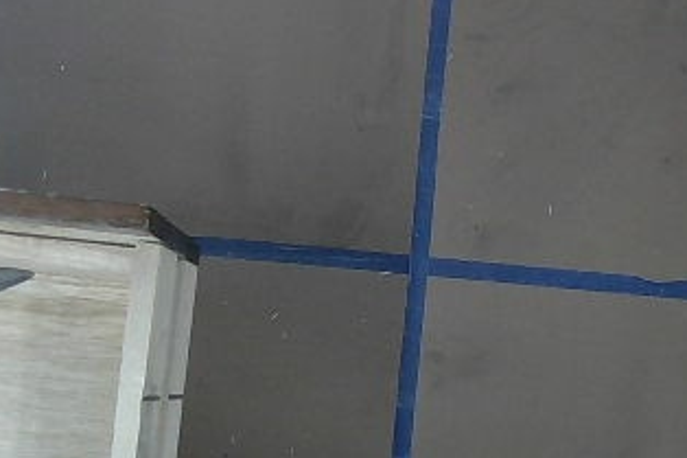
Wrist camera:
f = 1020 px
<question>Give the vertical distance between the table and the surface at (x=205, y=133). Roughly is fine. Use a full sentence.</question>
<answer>Measured up from the table, the surface at (x=205, y=133) is at 0 cm.</answer>
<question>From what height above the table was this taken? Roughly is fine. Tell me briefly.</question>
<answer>The camera is 54 cm above the table.</answer>
